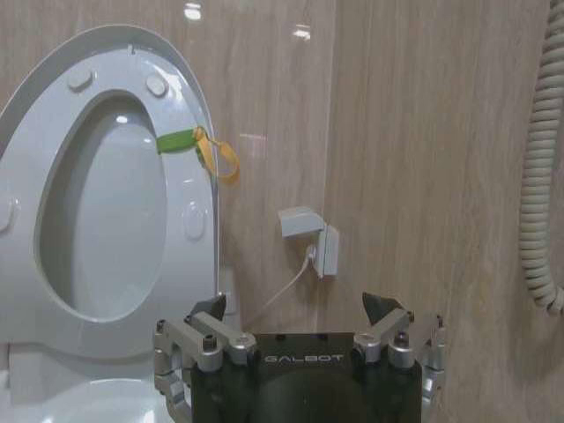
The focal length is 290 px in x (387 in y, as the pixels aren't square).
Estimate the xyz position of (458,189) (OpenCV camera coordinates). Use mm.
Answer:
(220, -28, 357)

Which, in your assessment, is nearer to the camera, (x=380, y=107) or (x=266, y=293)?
(x=380, y=107)

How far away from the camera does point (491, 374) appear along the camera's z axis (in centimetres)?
30.0

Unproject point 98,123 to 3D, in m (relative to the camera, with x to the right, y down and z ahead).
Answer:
(-0.340, -0.132, 0.522)

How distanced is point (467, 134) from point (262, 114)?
583mm

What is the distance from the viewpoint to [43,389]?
43.7cm

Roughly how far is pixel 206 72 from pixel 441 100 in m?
0.620

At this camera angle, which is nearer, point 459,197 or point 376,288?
point 459,197

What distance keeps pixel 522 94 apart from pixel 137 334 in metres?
0.540

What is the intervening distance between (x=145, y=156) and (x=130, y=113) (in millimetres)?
67

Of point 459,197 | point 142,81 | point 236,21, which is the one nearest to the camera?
point 459,197

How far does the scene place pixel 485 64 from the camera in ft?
1.069

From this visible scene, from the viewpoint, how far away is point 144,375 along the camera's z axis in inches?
17.88

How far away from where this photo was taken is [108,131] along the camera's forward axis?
1.734 ft

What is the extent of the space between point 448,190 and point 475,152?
0.052 metres

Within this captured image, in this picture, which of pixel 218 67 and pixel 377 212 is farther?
pixel 218 67

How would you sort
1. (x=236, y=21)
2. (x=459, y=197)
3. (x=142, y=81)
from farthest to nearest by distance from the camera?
(x=236, y=21) > (x=142, y=81) > (x=459, y=197)

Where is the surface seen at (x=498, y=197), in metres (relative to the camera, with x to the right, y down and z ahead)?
(0.229, -0.017, 0.302)

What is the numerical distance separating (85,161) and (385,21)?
60.3 centimetres

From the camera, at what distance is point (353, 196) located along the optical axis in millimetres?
673

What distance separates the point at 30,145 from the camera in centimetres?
47.5

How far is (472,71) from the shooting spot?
1.124ft

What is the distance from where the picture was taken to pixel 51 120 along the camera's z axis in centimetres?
48.8
